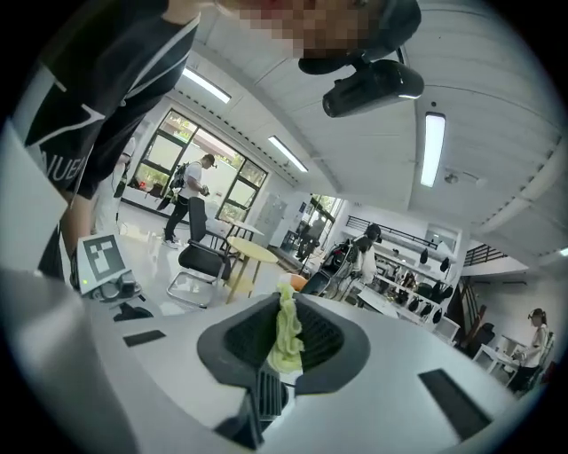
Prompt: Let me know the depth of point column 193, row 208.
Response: 1.02 m.

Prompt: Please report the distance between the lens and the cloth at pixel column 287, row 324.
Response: 0.09 m.

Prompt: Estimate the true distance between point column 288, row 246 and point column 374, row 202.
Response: 3.47 m.

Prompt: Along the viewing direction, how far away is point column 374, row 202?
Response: 3.08 m.

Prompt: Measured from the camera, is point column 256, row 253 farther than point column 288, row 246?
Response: No.

